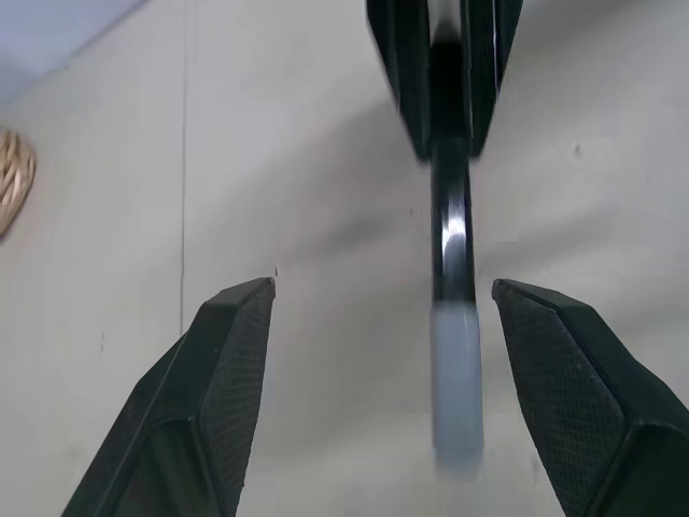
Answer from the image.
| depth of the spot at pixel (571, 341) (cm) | 7.0 |
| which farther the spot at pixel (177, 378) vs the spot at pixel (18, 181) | spot at pixel (18, 181) |
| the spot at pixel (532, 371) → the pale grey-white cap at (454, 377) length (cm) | 1.6 |
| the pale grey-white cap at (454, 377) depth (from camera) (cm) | 9.1 |
